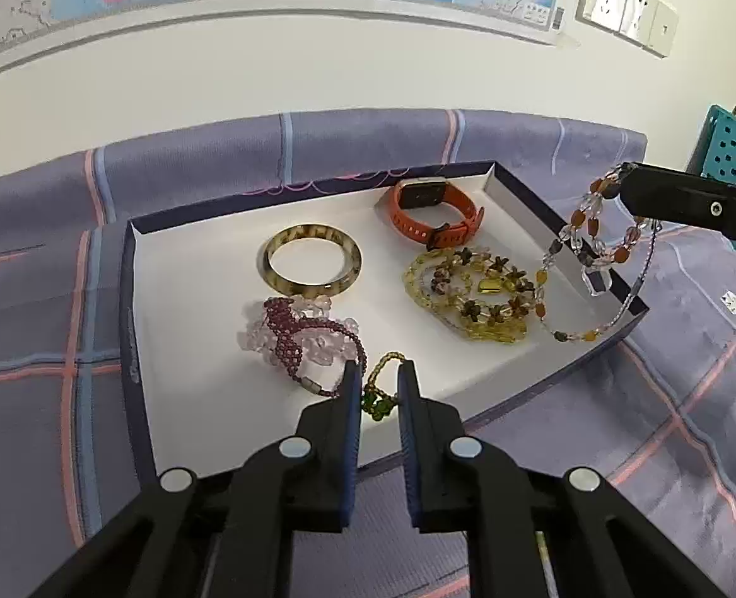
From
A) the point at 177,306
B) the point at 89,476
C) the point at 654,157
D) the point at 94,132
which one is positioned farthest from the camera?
the point at 654,157

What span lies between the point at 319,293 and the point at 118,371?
0.125 meters

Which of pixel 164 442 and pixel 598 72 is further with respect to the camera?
pixel 598 72

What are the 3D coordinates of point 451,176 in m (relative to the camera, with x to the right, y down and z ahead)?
(0.070, -0.103, 0.308)

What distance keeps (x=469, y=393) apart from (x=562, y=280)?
0.434 feet

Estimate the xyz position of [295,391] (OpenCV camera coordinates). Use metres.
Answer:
(-0.036, 0.046, 0.187)

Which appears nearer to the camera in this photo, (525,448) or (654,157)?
(525,448)

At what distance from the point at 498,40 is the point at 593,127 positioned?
224 millimetres

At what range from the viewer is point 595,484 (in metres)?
0.063

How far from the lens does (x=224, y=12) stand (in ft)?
0.722

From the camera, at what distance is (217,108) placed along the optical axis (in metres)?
0.279

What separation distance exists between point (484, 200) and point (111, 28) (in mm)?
347

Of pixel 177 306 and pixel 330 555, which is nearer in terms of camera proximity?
pixel 330 555

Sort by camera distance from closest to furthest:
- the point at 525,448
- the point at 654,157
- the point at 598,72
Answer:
the point at 525,448 → the point at 598,72 → the point at 654,157

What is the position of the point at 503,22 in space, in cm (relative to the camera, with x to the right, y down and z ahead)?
(13.7, -27.9, 30.1)

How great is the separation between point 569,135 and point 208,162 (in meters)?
0.427

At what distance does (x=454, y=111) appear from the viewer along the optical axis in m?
0.356

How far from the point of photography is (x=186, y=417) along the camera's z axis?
16.7cm

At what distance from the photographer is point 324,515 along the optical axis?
69 millimetres

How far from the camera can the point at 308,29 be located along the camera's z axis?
25.8cm

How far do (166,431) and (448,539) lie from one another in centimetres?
13.9

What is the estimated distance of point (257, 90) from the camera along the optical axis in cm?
28.2

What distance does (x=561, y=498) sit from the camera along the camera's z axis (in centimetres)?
6.6
